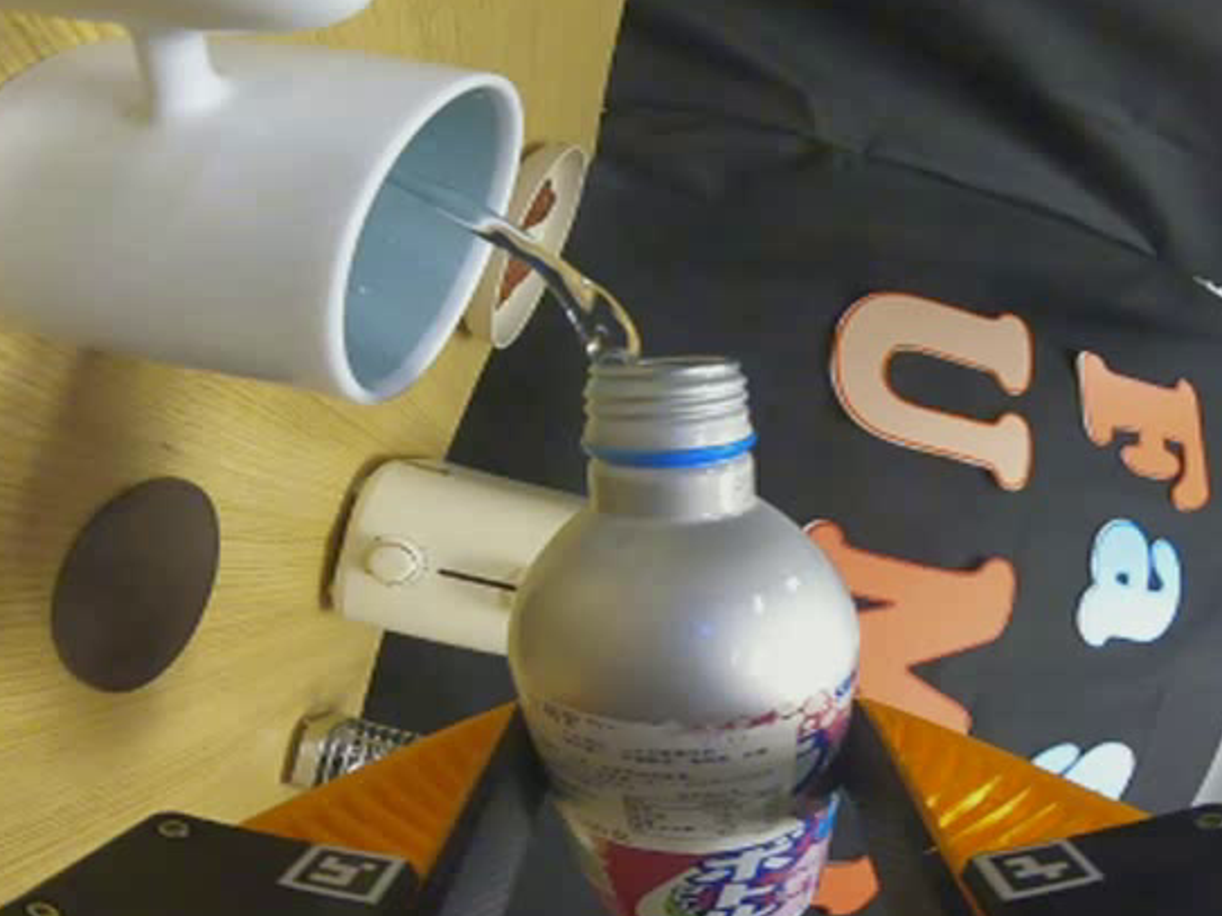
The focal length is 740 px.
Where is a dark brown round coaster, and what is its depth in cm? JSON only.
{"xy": [147, 550], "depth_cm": 19.5}
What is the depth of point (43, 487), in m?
0.14
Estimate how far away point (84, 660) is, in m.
0.16
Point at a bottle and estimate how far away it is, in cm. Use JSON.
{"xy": [687, 633], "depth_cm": 10.6}
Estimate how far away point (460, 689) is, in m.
0.63
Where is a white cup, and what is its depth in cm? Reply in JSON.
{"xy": [176, 217], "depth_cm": 7.9}
